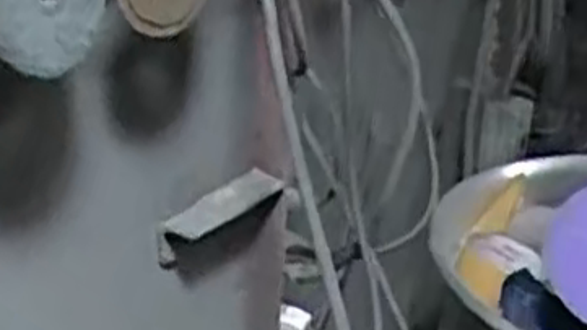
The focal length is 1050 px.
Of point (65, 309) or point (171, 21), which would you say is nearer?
point (171, 21)

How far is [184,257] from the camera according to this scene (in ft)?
2.499

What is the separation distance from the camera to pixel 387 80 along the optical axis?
1027 millimetres

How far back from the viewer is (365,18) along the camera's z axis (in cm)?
93.4

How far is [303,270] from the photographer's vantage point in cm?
87.1

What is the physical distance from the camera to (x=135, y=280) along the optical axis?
73.5 centimetres

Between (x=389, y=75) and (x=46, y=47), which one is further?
(x=389, y=75)

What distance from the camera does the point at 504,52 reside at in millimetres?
1324

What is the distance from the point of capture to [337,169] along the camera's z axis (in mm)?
824

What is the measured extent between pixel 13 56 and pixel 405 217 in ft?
2.578

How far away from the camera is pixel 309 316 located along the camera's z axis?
0.895 meters

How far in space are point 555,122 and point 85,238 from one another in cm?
115.7

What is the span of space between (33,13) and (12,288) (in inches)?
7.80

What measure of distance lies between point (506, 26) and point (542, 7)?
12.1cm

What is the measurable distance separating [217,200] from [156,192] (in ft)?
0.181

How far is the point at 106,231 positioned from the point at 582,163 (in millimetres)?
551

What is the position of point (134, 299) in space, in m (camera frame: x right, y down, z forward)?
(-0.111, 0.094, 0.735)

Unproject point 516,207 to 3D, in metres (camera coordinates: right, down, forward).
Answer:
(0.226, 0.043, 1.064)

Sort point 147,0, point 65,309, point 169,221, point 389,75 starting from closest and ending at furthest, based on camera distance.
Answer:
point 147,0 < point 65,309 < point 169,221 < point 389,75

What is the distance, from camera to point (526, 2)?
4.469ft

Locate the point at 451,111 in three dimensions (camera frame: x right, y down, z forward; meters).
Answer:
(0.181, -0.062, 1.205)

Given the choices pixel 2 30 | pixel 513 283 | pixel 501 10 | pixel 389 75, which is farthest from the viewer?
pixel 501 10

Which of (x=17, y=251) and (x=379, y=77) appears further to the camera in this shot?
(x=379, y=77)
